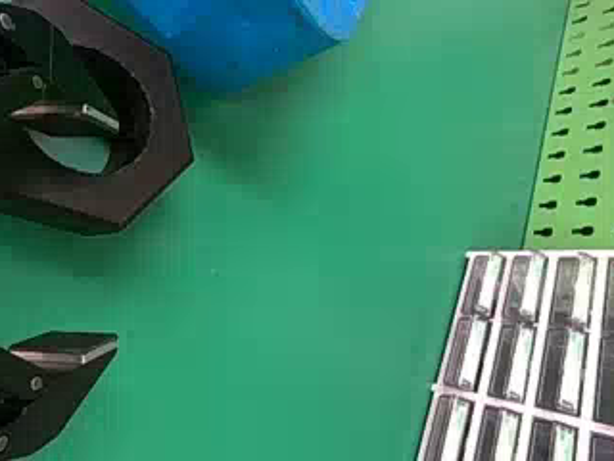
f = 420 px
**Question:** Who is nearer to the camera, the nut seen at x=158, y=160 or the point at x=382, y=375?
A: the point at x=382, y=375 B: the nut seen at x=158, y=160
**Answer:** B: the nut seen at x=158, y=160

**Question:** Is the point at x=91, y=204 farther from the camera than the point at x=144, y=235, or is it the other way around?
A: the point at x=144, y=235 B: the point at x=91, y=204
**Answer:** A: the point at x=144, y=235

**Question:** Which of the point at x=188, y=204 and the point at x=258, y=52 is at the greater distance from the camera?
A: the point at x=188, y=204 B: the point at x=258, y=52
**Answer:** A: the point at x=188, y=204

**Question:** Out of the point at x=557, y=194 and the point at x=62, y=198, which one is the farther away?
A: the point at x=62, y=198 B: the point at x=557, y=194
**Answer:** B: the point at x=557, y=194

